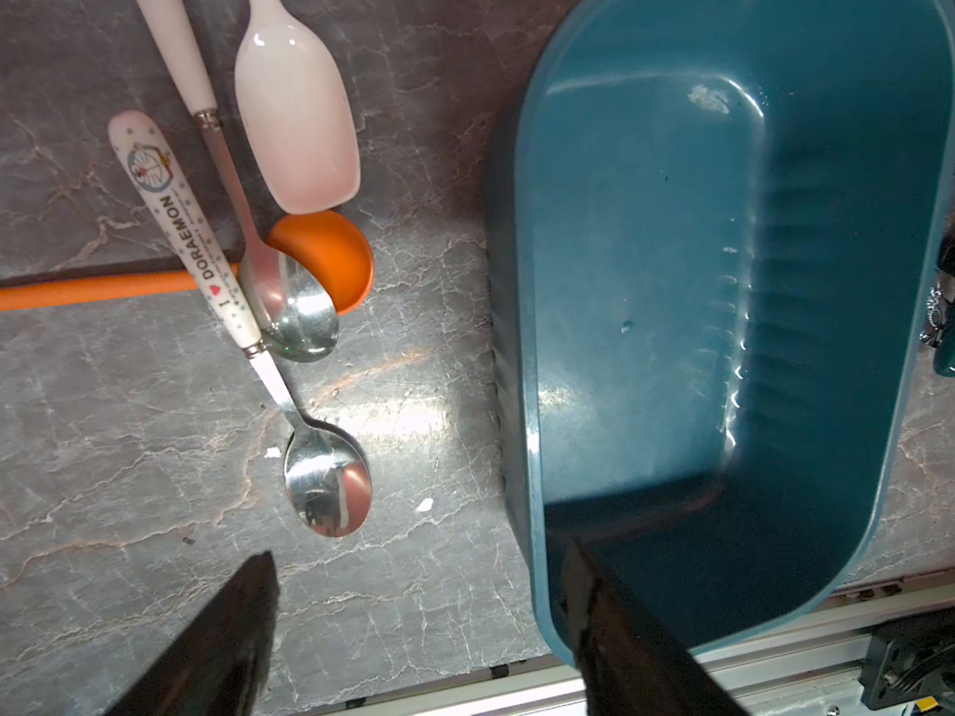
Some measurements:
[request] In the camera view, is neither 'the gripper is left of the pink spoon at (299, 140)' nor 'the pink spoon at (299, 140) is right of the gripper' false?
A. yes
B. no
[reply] B
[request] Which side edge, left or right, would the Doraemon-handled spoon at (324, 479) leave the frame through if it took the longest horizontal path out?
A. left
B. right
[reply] B
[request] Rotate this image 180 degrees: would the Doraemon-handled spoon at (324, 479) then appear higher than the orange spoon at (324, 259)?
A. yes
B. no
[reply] A
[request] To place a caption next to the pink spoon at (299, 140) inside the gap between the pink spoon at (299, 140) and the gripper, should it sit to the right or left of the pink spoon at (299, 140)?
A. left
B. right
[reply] B
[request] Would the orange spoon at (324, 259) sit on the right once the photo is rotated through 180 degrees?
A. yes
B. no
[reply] A
